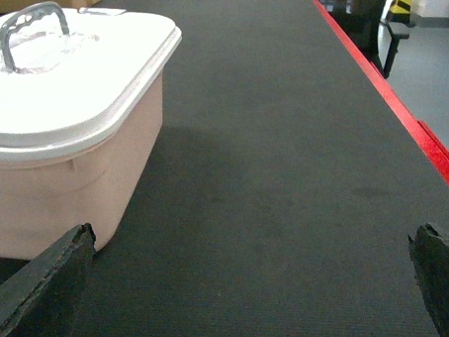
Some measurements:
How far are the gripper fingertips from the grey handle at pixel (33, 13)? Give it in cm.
I estimate 37.3 cm.
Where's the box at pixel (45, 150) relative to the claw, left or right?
Pretty sure it's left.
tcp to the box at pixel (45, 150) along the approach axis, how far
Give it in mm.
Looks like 148 mm.
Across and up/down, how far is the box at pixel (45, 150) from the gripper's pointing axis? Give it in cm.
Go 12.3 cm left and 6.3 cm down.
